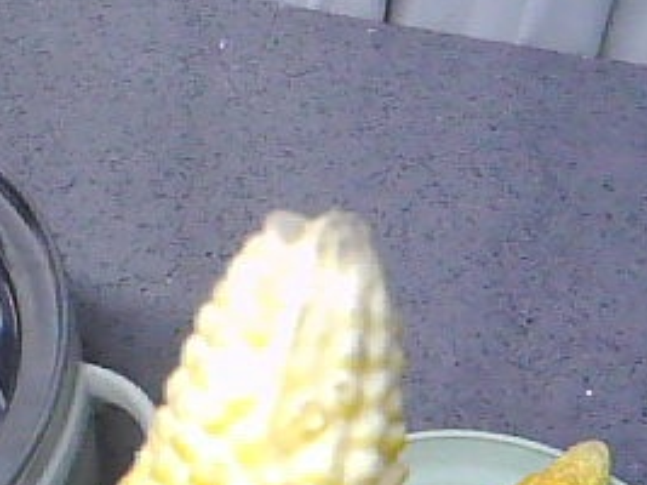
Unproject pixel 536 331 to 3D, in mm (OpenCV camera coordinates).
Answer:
(103, 43, 588)

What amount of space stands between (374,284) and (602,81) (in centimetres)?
64.0

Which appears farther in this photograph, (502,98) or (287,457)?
(502,98)

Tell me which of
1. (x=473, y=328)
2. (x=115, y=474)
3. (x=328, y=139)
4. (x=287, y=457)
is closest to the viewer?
(x=287, y=457)

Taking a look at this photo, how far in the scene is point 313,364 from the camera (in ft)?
0.362

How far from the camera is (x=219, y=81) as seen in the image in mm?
694

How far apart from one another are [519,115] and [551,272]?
122 millimetres

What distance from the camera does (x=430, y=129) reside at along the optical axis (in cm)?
68.2

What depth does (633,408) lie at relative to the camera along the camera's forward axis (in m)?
0.562

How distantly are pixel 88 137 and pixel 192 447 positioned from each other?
560 millimetres

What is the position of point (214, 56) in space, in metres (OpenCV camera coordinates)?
(-0.065, -0.109, 0.709)

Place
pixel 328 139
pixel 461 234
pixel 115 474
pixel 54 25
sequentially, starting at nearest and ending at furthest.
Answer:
pixel 115 474
pixel 461 234
pixel 328 139
pixel 54 25

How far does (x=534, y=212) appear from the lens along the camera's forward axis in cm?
64.4

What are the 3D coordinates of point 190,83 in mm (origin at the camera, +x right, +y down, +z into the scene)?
(-77, -91, 690)

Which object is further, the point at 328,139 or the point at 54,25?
the point at 54,25

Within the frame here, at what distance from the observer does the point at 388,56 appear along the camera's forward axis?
725mm

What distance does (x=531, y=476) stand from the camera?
1.566 feet

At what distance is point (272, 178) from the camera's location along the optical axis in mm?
644

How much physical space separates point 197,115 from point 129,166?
2.22 inches

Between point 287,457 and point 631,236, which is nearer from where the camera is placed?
point 287,457

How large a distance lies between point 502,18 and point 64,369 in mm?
440

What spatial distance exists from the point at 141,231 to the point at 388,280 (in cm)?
12.8

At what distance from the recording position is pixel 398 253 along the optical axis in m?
0.615
